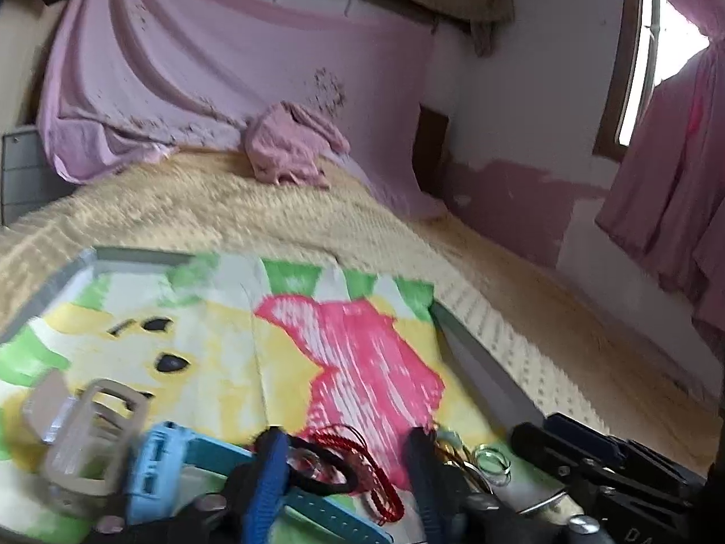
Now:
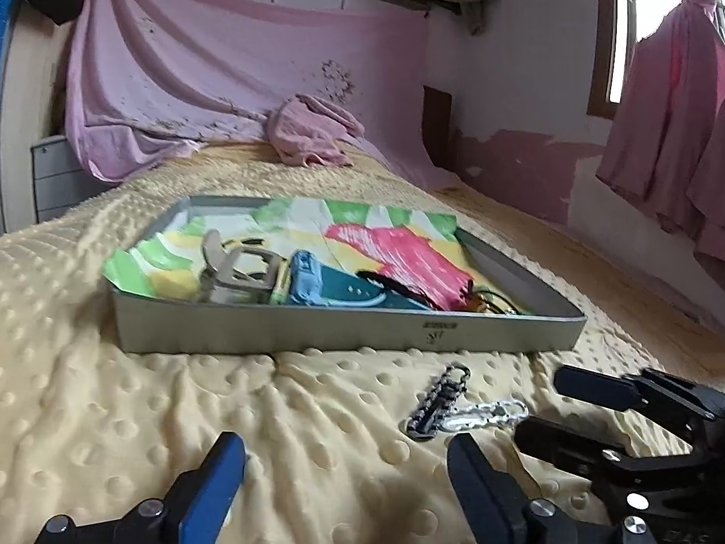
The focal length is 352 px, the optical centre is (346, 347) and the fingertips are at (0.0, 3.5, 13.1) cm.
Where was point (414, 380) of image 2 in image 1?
out of view
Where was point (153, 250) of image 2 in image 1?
[18, 354]
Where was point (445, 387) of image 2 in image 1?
out of view
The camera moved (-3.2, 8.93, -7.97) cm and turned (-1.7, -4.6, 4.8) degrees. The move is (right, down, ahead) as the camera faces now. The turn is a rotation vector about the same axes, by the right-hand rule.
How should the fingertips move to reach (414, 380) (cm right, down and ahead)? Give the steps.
Same point in image 1: out of view, so can't triangulate
Depth by eye ≈ 17.6 cm
Right of the camera = (x - centre x) * depth / focal length = (414 - 346) * 17.6 / 352 = 3.4 cm
Down from the camera = (y - centre y) * depth / focal length = (380 - 347) * 17.6 / 352 = 1.7 cm
Offset = (right, down, depth) - fingertips = (3.4, 1.7, 17.6) - (0.0, 3.5, 13.1) = (3.4, -1.8, 4.5) cm
Between the fingers? no
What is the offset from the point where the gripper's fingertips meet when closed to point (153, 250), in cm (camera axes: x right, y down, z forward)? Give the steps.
Same point in image 1: (18, 354)
Lens distortion: too large to triangulate
Depth by eye ≈ 23.0 cm
Right of the camera ≈ -14.6 cm
Down from the camera ≈ -7.4 cm
Offset = (right, down, depth) - fingertips = (-14.6, -7.4, 23.0) - (0.0, 3.5, 13.1) = (-14.6, -10.9, 9.9) cm
Between the fingers? no
